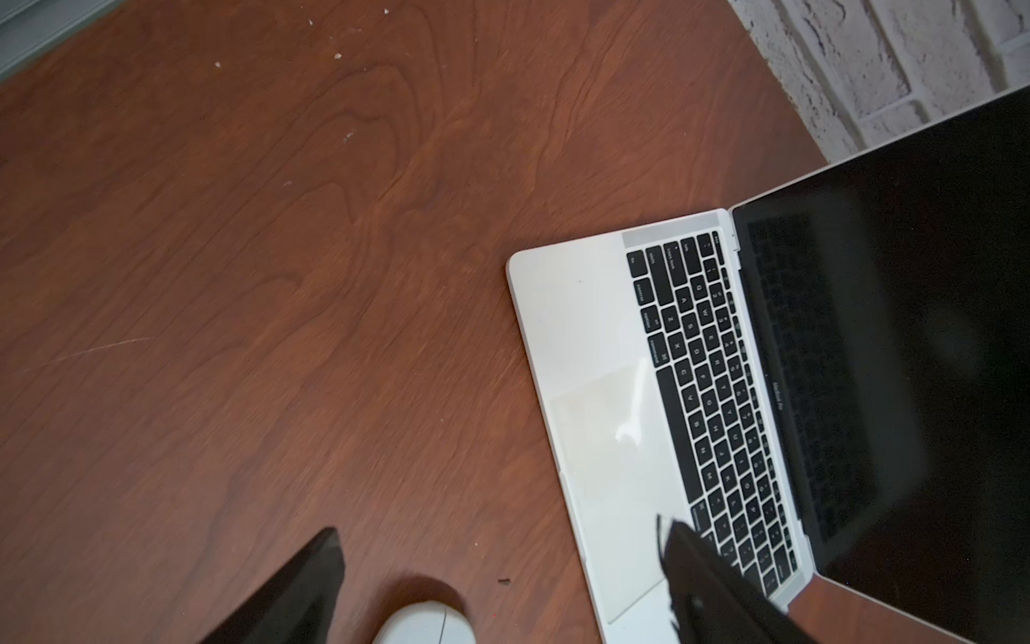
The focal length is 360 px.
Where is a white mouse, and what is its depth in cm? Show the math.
Position in the image: (427, 622)
Edge pixels: (385, 622), (468, 622)
Span in the image = 468 − 385 = 83 px
True span ≈ 3.9 cm
Depth = focal length × true span ÷ span in the image = 360 × 3.9 ÷ 83 = 16.9 cm
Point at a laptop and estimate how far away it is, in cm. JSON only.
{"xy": [778, 352], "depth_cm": 30.5}
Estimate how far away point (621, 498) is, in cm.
23.8
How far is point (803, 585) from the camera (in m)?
0.312
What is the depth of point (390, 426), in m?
0.187
